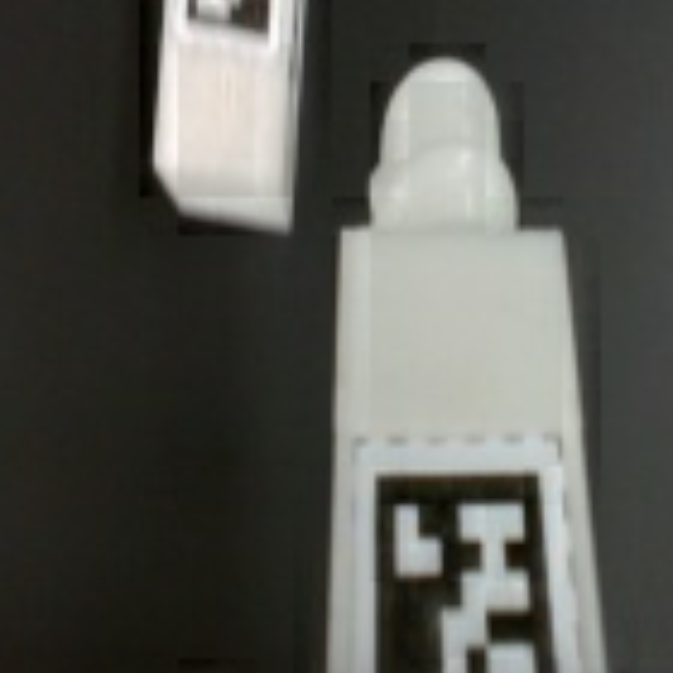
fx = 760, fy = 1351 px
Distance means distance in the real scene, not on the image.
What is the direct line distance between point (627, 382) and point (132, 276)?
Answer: 13.9 centimetres
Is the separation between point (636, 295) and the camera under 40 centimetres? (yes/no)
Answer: Yes
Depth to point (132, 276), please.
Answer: 21.2 centimetres
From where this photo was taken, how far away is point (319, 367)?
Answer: 21.1 centimetres
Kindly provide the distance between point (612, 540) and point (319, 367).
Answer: 8.7 centimetres
